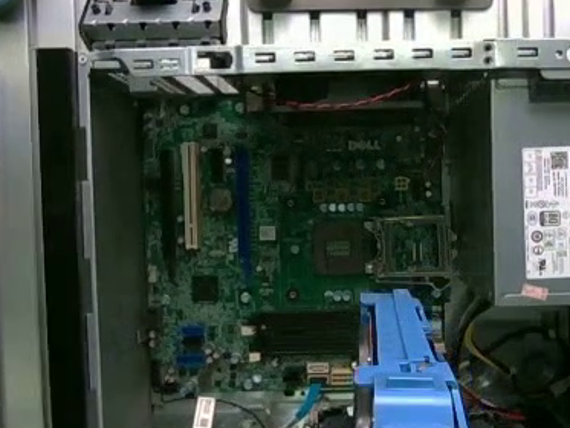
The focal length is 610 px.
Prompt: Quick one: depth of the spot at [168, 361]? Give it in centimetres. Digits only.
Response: 51

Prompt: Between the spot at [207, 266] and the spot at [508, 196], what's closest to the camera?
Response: spot at [508, 196]

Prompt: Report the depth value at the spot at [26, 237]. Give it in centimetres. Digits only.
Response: 54

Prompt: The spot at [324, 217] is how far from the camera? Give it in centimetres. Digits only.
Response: 49

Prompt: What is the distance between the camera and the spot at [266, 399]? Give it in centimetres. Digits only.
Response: 51

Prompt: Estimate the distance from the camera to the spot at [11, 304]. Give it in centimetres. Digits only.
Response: 55

